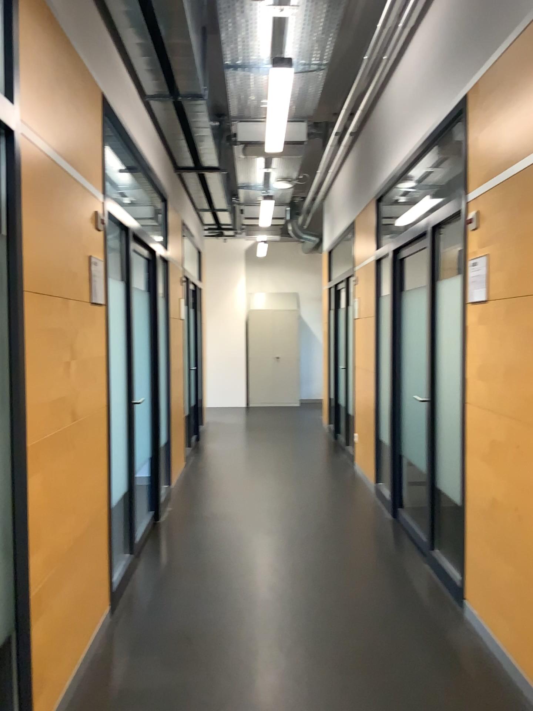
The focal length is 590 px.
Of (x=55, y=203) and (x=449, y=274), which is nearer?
(x=55, y=203)

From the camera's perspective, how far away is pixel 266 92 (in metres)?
4.36

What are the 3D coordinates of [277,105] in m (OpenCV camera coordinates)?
(0.08, -1.92, 4.58)

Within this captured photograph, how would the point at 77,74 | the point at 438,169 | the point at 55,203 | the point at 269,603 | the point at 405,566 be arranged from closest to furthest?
the point at 55,203, the point at 77,74, the point at 269,603, the point at 438,169, the point at 405,566

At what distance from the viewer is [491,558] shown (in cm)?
260

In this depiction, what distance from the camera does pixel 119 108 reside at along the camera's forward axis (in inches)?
129

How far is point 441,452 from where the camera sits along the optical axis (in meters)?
3.40

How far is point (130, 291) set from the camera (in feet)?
12.4

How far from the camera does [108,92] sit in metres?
3.11

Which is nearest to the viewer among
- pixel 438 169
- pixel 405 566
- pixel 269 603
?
pixel 269 603

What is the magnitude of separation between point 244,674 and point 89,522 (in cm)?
93

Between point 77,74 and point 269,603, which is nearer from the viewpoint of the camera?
point 77,74

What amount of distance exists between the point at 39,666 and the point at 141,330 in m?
2.39

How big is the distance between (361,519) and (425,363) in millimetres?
1473

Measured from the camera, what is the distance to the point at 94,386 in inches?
109

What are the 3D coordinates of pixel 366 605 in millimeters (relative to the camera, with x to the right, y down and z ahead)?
(516, 1315, 3090)

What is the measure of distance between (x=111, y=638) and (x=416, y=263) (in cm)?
275

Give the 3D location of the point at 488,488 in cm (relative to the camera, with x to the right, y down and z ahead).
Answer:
(97, 59, 260)

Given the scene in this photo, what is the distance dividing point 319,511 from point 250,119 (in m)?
3.25

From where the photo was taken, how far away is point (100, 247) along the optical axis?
284 centimetres

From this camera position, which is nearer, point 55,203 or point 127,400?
point 55,203

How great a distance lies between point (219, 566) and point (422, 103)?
3.12 metres

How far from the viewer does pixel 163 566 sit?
3619 millimetres
